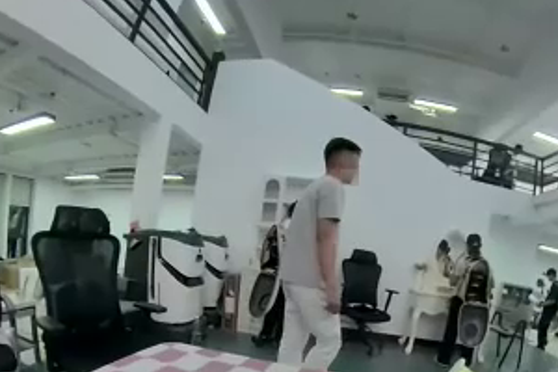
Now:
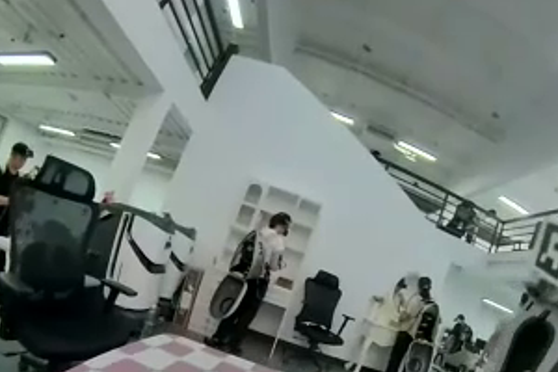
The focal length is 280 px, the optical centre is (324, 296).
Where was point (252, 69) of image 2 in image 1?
[243, 70]
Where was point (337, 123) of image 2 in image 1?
[342, 98]
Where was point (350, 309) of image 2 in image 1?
[393, 283]
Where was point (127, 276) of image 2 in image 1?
[165, 294]
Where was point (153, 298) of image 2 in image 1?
[196, 309]
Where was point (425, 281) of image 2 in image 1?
[473, 239]
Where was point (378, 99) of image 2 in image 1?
[381, 63]
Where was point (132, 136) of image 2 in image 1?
[144, 165]
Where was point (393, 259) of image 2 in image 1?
[430, 222]
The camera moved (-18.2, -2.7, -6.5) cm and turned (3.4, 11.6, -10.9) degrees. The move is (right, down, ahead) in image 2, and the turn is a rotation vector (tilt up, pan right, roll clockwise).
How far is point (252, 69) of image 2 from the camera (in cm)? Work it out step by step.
Match in image 1: (243, 70)
Lens distortion: too large to triangulate
Estimated depth ≈ 322.4 cm
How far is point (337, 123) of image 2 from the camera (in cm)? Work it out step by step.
Match in image 1: (342, 98)
Lens distortion: too large to triangulate
Estimated depth ≈ 343.4 cm
